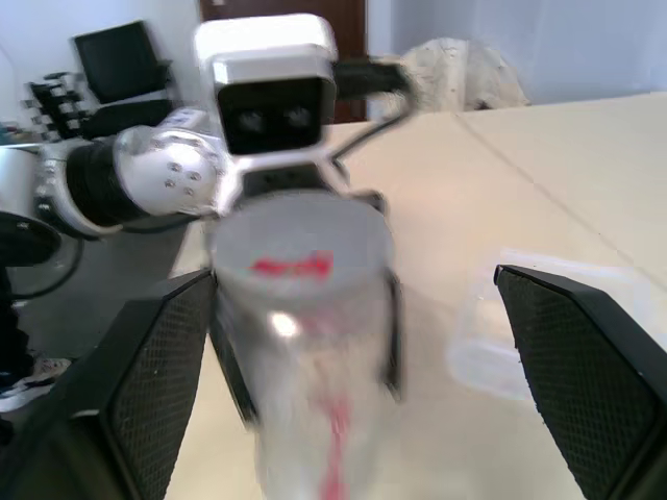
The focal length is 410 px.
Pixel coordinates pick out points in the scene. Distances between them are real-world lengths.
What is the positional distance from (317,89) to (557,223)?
1.150 ft

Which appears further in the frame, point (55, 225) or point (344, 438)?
point (55, 225)

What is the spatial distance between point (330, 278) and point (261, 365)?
0.03 meters

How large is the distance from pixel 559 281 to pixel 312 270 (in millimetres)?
52

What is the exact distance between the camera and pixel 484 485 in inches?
8.23

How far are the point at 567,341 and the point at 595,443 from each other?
1.7cm

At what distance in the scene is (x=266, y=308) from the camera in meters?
0.10

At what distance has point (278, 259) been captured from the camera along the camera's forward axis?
3.98 inches

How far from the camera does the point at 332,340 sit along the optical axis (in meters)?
0.10

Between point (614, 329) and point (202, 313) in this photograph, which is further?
point (202, 313)

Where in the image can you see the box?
[485, 349]

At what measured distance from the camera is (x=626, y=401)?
2.38 inches

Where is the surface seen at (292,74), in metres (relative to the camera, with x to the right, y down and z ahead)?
(-0.012, -0.058, 0.138)

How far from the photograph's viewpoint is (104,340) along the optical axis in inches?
2.58

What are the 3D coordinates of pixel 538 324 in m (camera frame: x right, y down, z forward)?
(0.043, 0.016, 0.085)

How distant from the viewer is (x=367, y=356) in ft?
0.33

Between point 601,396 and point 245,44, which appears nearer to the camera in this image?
point 601,396

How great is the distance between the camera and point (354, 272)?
0.10m
